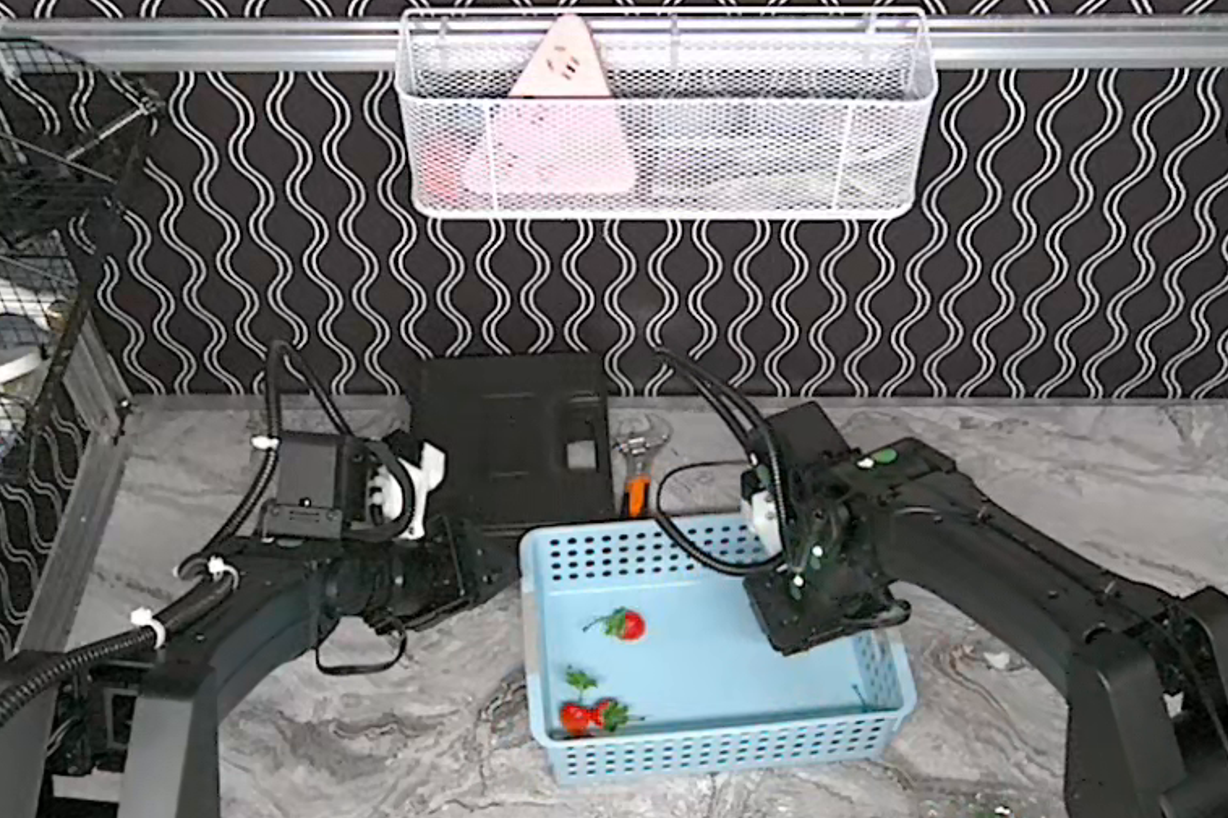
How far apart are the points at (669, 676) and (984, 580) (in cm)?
39.5
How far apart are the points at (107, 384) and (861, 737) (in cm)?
82.1
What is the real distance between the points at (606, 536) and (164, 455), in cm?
47.0
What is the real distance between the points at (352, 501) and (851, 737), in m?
0.42
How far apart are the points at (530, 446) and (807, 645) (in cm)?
34.4
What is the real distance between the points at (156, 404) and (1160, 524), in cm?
100.9
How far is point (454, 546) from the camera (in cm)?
87.4
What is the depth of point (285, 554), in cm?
73.9
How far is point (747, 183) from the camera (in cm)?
91.4
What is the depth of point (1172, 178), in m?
1.07
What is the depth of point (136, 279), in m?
1.15
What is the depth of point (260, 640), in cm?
65.9
